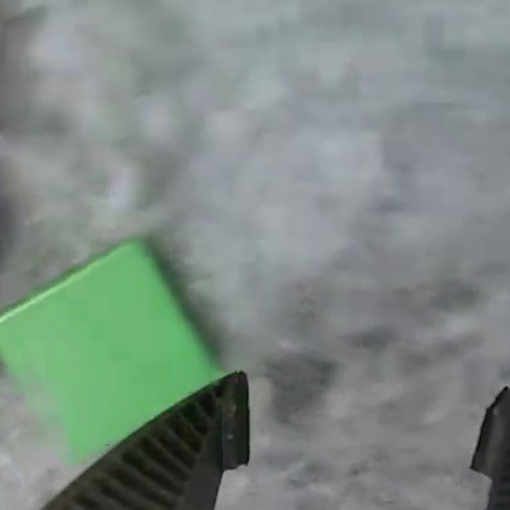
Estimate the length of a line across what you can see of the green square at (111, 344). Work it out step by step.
True size ≈ 3.7 cm
Endpoints: (27, 397), (178, 303)
Size in pixels = √((178 - 27)² + (397 - 303)²) = 178 px
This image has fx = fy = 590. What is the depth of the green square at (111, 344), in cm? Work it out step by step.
Distance from the camera = focal length × true size / size in pixels = 590 × 3.7 / 178 = 12.3 cm
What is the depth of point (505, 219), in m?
0.134
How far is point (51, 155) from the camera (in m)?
0.123
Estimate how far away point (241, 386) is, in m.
0.121
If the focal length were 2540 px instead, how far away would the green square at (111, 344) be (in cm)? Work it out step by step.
Distance from the camera = focal length × true size / size in pixels = 2540 × 3.7 / 178 = 52.8 cm
